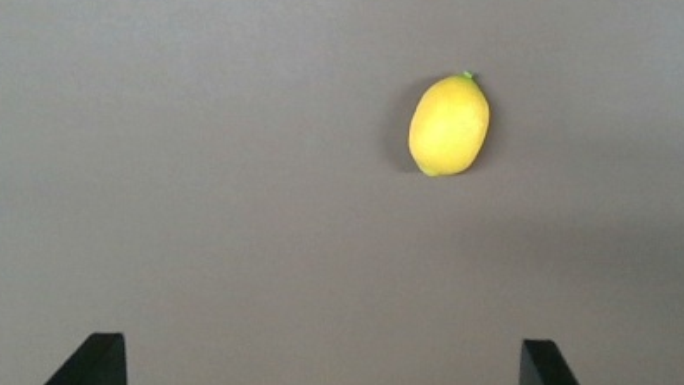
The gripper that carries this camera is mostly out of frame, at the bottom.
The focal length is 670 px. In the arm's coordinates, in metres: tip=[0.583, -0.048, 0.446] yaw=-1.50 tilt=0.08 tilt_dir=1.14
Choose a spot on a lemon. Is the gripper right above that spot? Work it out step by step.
Lemon: at (451, 113)
Where the gripper would land: (390, 163)
Error right in the picture ≈ 0.052 m
Error up in the picture ≈ 0.047 m
Picture right, in the arm's axes = (cos(yaw), sin(yaw)) = (cos(-1.50), sin(-1.50)) = (0.071, -0.997)
Picture up, in the arm's axes = (-sin(yaw), cos(yaw)) = (0.997, 0.071)
Move = error right × picture right + error up × picture up = 0.052 × (0.071, -0.997) + 0.047 × (0.997, 0.071) = (0.051, -0.049) m
Target = tip + move = (0.583, -0.048) + (0.051, -0.049) = (0.634, -0.097) m
Length of the move = √(0.051² + (-0.049)²) = 0.071 m
Lined up (within 0.02 m)? 0.071 ≥ 0.02, so no
